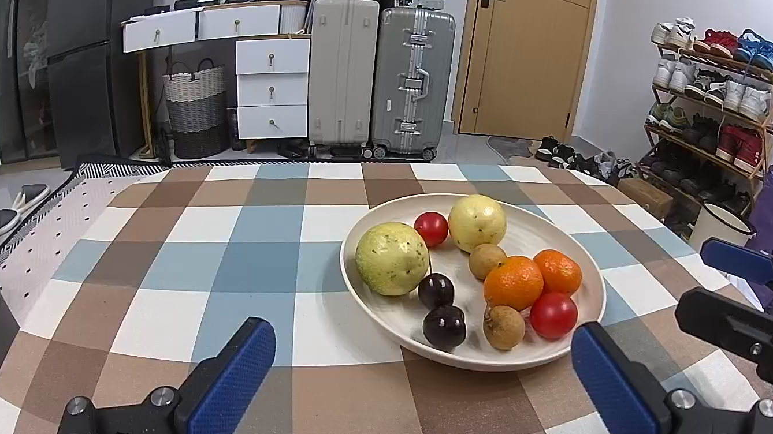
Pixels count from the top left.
[request] Suppose the length of the big green-yellow fruit located at (391, 255) minus the length of the small brown round fruit located at (504, 326) came out below zero. Must something have gone wrong?
[reply] yes
[request] Turn the image a quarter turn counterclockwise. Which of the small brown round fruit located at (504, 326) or the big green-yellow fruit located at (391, 255) would then be further right?
[reply] the small brown round fruit
[request] Which half of the photo should I crop off to keep the part of the plate located at (530, 235), left or right?
[reply] left
[request] Suppose the robot wants the plate located at (530, 235) dead centre in its view. Should it rotate the camera left or right?
[reply] right
[request] In pixel coordinates with the origin at the top-left and y increasing downward, which has the smaller y value: the big green-yellow fruit located at (391, 255) or the small brown round fruit located at (504, 326)?
[reply] the big green-yellow fruit
[request] Shooting from very close at one fixed distance, which of the small brown round fruit located at (504, 326) or the big green-yellow fruit located at (391, 255) would need more photos stitched together to cover all of it?
[reply] the big green-yellow fruit
